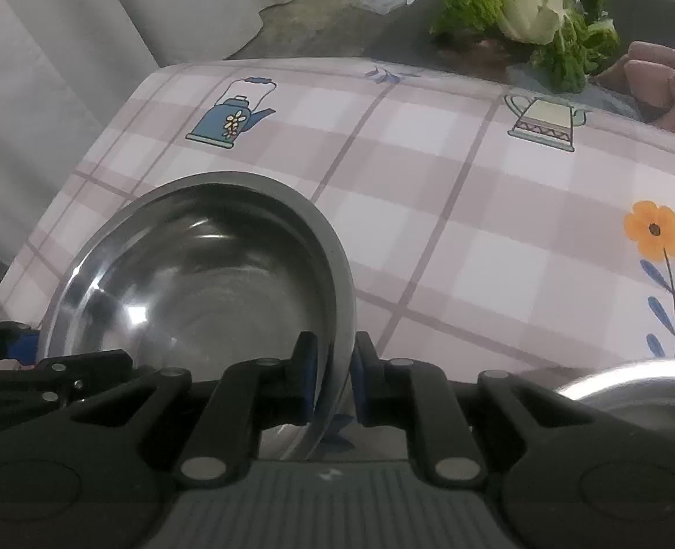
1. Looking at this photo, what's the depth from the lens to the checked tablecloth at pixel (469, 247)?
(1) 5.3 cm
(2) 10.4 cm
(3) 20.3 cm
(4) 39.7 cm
3
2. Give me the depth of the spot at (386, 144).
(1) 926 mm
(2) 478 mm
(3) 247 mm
3
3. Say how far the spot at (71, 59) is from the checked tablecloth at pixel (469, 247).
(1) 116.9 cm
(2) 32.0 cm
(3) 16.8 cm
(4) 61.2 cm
1
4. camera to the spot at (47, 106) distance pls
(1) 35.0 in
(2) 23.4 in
1
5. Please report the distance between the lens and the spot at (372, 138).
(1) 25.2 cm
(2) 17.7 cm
1
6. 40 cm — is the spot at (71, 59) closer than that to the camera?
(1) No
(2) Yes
1
